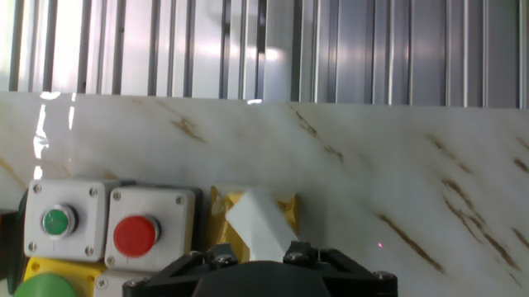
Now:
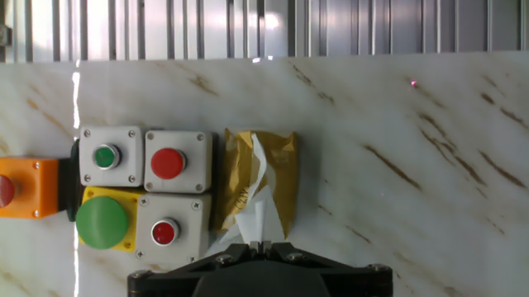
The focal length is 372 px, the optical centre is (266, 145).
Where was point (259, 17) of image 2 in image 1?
[259, 51]
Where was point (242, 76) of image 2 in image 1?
[236, 122]
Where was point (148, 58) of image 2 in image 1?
[124, 93]
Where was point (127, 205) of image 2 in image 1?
[81, 284]
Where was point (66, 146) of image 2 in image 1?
[15, 197]
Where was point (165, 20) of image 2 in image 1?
[148, 47]
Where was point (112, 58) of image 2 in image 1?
[81, 91]
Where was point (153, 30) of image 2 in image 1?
[132, 62]
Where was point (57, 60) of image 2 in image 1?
[14, 90]
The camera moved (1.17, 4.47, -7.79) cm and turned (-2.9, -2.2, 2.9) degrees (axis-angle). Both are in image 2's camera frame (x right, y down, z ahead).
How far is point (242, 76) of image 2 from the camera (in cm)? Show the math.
In image 1: (236, 122)
Lens distortion: small
With the camera's turn undone = (236, 122) rotated by (2.9, 2.2, -2.9) degrees = (249, 104)
Disparity in y = 104 - 76 = 28 px
Pixels from centre = 104 - 145 = -41 px
Depth = (focal length * move down - pixels from centre * move ahead) / disparity = (372 * 4.47 - (-41) * (-7.79)) / 28 = (1662.84 - 319.39) / 28 = 1343.45 / 28 = 48.0 cm
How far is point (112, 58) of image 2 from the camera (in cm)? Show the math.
In image 1: (81, 91)
Lens distortion: small
With the camera's turn undone = (81, 91) rotated by (2.9, 2.2, -2.9) degrees = (94, 82)
Disparity in y = 82 - 58 = 24 px
Pixels from centre = 82 - 145 = -63 px
Depth = (focal length * move down - pixels from centre * move ahead) / disparity = (372 * 4.47 - (-63) * (-7.79)) / 24 = (1662.84 - 490.77) / 24 = 1172.07 / 24 = 48.8 cm
